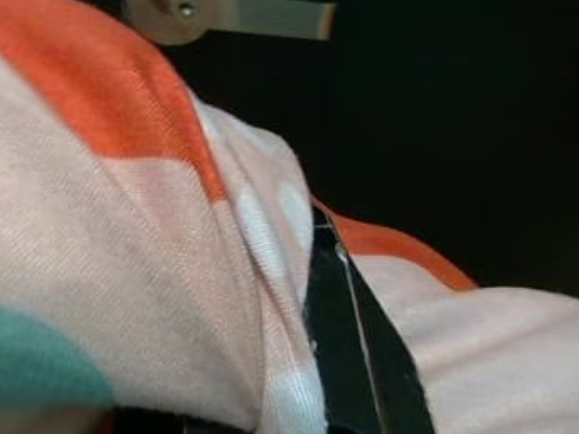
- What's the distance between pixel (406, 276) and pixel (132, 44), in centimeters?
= 6.4
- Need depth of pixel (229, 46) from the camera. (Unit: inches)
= 21.4
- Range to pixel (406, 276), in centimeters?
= 12.2
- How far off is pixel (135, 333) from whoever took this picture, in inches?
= 2.4
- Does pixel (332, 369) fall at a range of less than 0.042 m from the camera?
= No.
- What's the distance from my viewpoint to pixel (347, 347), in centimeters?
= 8.1
